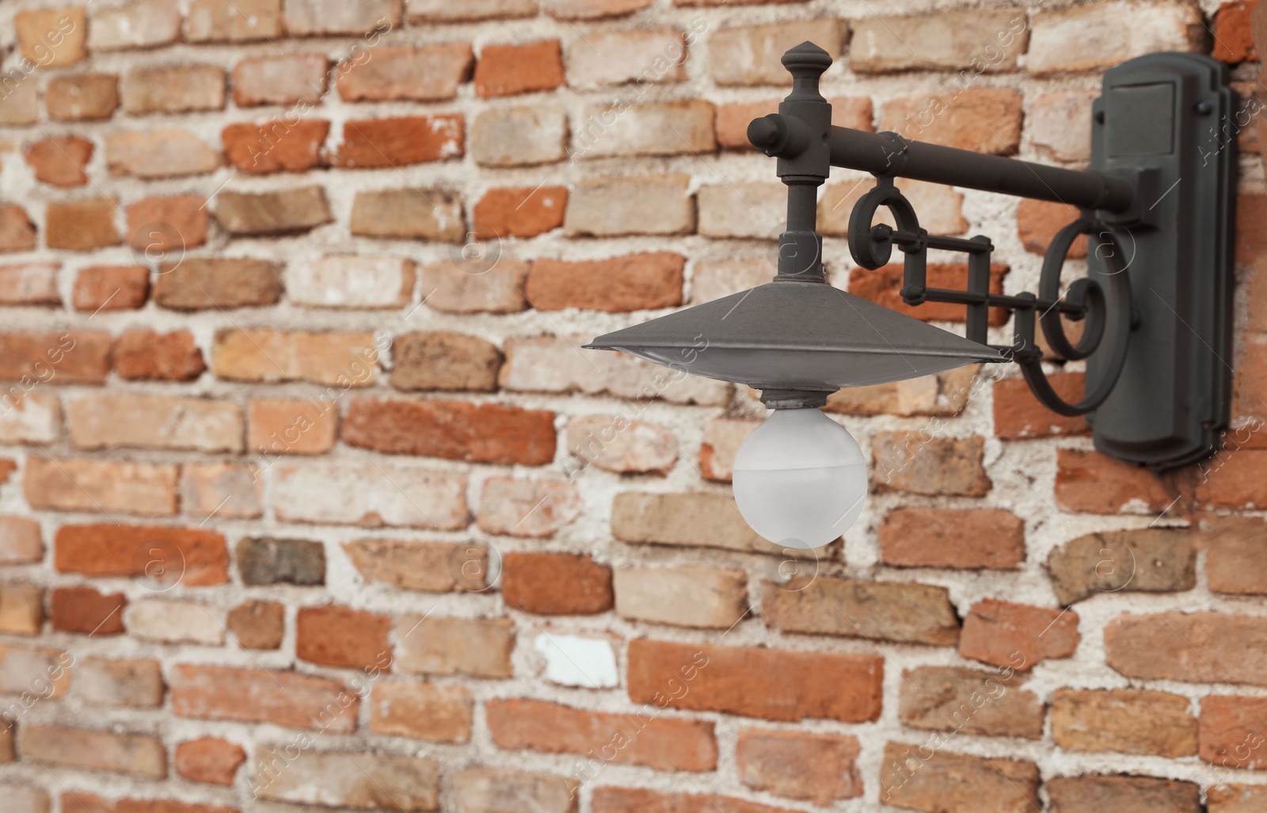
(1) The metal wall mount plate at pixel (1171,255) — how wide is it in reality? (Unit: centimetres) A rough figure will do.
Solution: It's about 12 centimetres across.
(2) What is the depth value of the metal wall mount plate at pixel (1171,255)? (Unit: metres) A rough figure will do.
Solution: 1.48 metres.
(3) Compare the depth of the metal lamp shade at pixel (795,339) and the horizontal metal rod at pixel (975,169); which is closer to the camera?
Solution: It looks like the metal lamp shade is nearer.
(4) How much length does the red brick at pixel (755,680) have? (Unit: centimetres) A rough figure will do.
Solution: I'd guess 24 centimetres.
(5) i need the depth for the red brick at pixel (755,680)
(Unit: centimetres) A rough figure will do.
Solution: That's 168 centimetres.
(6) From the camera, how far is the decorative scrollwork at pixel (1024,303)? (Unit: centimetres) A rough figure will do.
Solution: Roughly 140 centimetres from the viewpoint.
